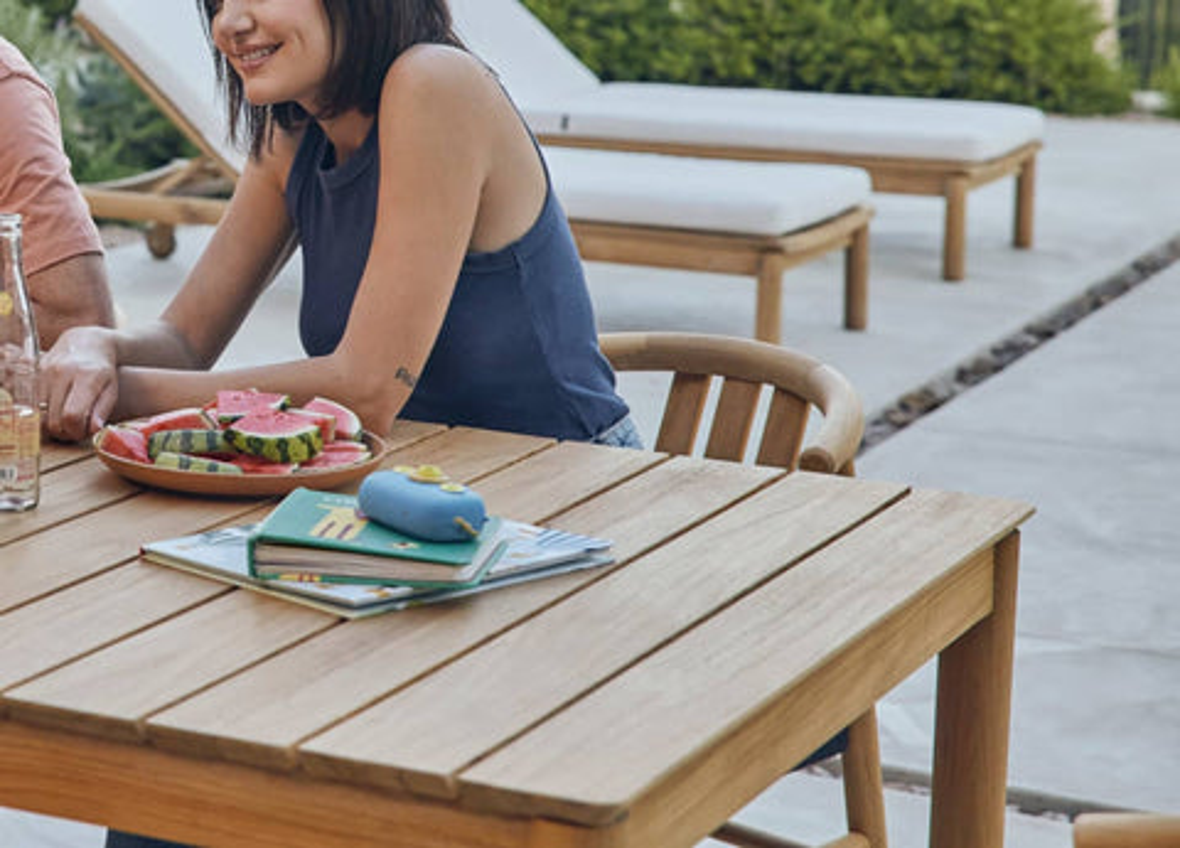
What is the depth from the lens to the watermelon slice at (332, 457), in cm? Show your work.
Opposite edges: (303, 465), (371, 455)
Real span across the line of sight ≈ 6.4 cm
Span in the image = √((371 − 303)² + (465 − 455)²) = 69 px
Focal length ≈ 2950 px
Distance = focal length × real span / span in the image = 2950 × 6.4 / 69 = 273.6 cm
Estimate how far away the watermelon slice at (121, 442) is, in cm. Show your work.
Opposite edges: (99, 436), (147, 447)
Real span across the line of sight ≈ 4.6 cm
Span in the image = √((147 − 99)² + (447 − 436)²) = 49 px
Distance = focal length × real span / span in the image = 2950 × 4.6 / 49 = 276.9 cm
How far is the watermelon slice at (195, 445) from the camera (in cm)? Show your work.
Opposite edges: (147, 446), (229, 441)
Real span across the line of sight ≈ 7.5 cm
Span in the image = √((229 − 147)² + (446 − 441)²) = 82 px
Distance = focal length × real span / span in the image = 2950 × 7.5 / 82 = 269.8 cm
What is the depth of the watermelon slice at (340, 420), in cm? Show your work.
Opposite edges: (313, 398), (360, 439)
Real span across the line of sight ≈ 6.0 cm
Span in the image = √((360 − 313)² + (439 − 398)²) = 62 px
Distance = focal length × real span / span in the image = 2950 × 6.0 / 62 = 285.5 cm
